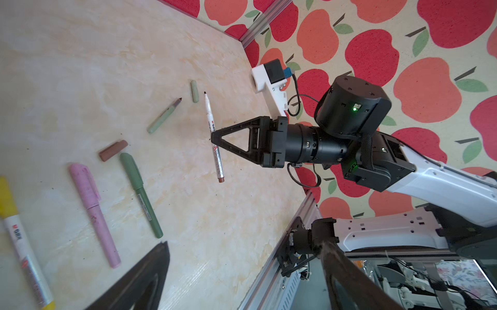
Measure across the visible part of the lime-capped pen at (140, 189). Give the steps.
Physical span: about 13.9 cm
Edges: (124, 152), (161, 237)
Span in the image = sqrt((161 - 124)^2 + (237 - 152)^2) = 93 px
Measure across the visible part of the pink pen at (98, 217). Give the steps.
Physical span: about 13.7 cm
Edges: (76, 163), (119, 265)
Span in the image = sqrt((119 - 76)^2 + (265 - 163)^2) = 111 px
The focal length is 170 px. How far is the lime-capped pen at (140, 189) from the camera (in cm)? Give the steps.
Distance = focal length * physical span / span in the image = 170 * 13.9 / 93 = 25.4 cm
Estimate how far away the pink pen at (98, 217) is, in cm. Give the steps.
Distance = focal length * physical span / span in the image = 170 * 13.7 / 111 = 21.0 cm
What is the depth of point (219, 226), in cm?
37.3
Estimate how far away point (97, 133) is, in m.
0.266
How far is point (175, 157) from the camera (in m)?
0.350
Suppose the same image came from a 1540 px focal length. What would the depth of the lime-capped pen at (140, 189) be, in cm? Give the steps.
Distance = focal length * physical span / span in the image = 1540 * 13.9 / 93 = 230.2 cm
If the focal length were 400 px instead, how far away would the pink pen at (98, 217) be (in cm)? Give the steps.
Distance = focal length * physical span / span in the image = 400 * 13.7 / 111 = 49.4 cm
